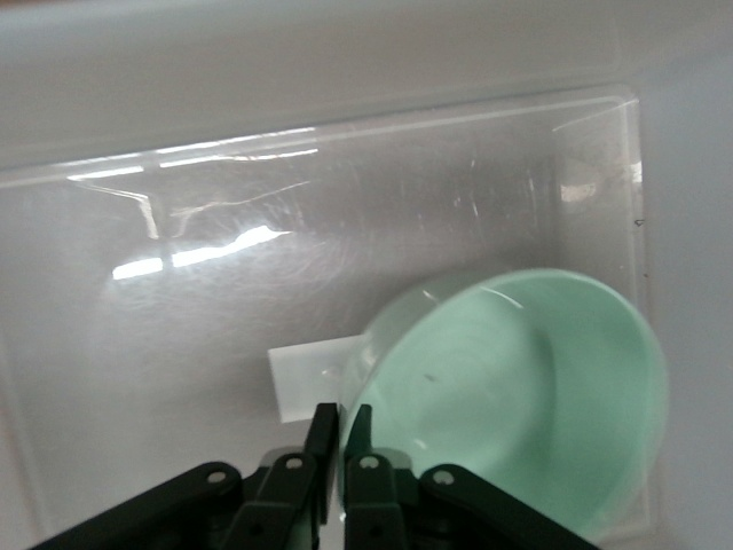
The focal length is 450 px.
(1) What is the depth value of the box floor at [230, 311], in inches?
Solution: 7.7 inches
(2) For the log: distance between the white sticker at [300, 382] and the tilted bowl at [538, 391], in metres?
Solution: 0.106 metres
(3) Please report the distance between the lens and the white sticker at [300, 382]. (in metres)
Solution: 0.201 metres
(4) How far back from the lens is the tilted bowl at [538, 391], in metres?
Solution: 0.196 metres
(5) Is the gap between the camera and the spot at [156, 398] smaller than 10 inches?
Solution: yep
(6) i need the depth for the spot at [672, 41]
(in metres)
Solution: 0.181 metres
